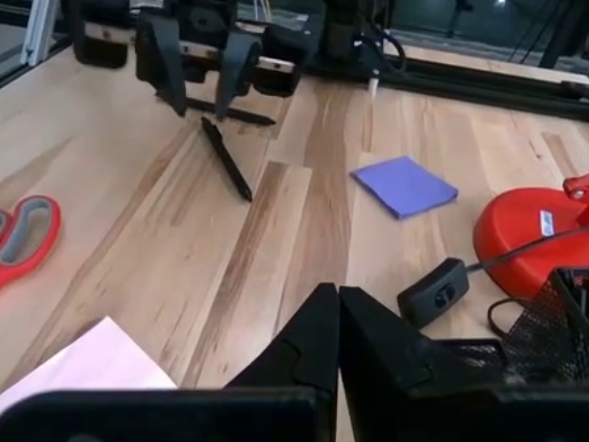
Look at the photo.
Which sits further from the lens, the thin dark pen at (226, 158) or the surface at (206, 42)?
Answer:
thin dark pen at (226, 158)
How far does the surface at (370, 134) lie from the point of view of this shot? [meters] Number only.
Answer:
0.483
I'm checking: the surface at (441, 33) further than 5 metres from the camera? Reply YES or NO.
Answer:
NO
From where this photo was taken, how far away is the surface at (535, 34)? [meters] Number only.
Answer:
3.392
